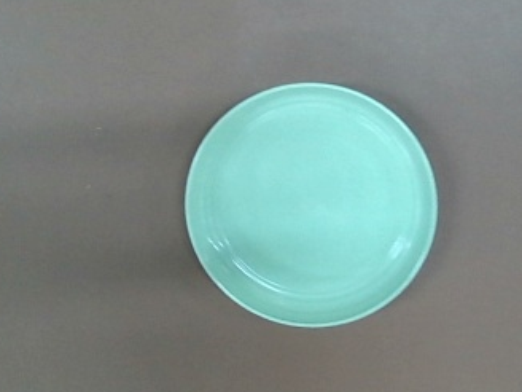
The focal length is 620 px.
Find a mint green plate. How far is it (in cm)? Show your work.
Pixel: (309, 198)
Edge pixels: (185, 204), (436, 204)
Size in pixels = 436 - 185 = 251 px
Real size: about 19.9 cm
Distance = focal length * real size / size in pixels = 620 * 19.9 / 251 = 49.2 cm
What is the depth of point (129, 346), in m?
0.550
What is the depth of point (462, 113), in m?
0.490
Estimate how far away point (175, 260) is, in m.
0.527
